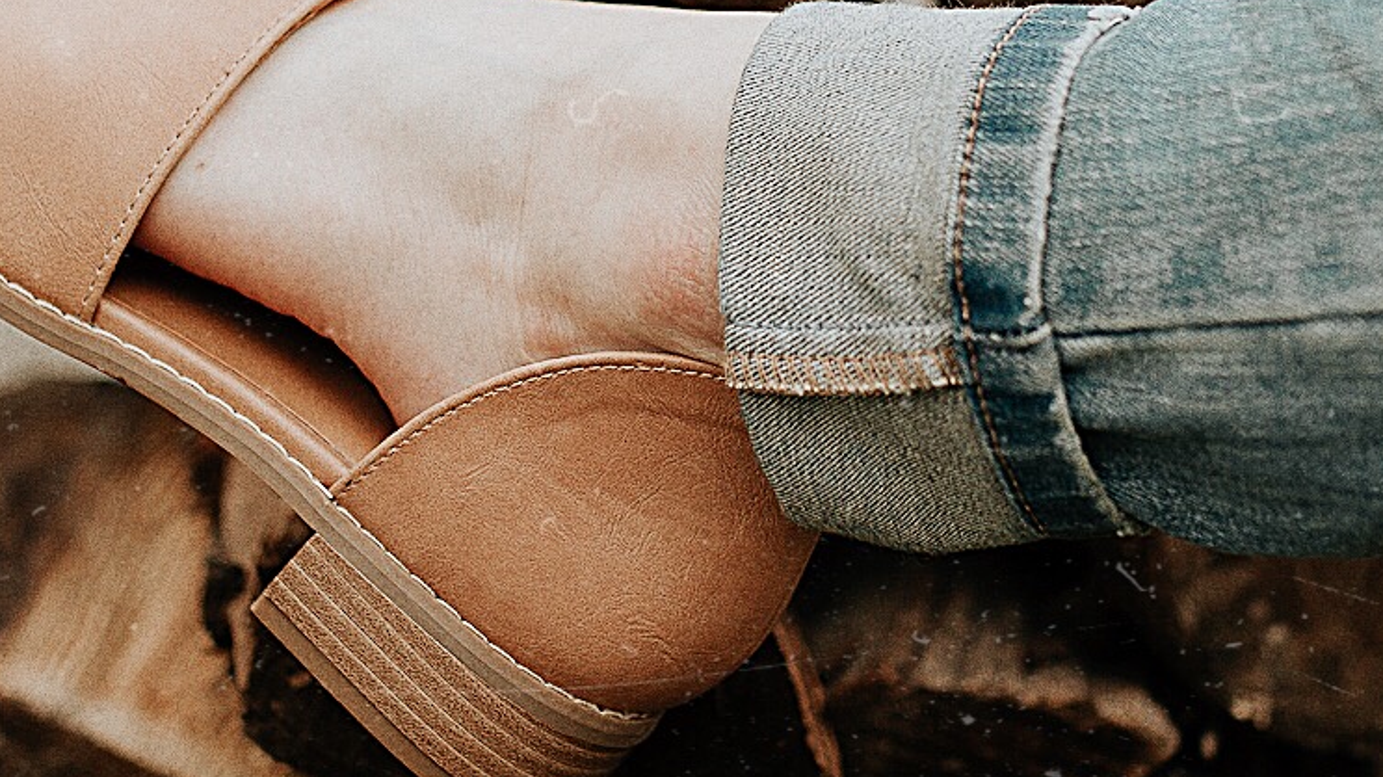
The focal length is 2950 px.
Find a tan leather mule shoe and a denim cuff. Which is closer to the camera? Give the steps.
Tan leather mule shoe: at (43, 203), depth ≈ 57.3 cm
Denim cuff: at (906, 274), depth ≈ 48.6 cm
Depths: 48.6 < 57.3
Answer: denim cuff
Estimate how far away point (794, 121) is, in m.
0.502
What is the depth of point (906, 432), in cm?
49.3
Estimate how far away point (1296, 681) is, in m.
0.623
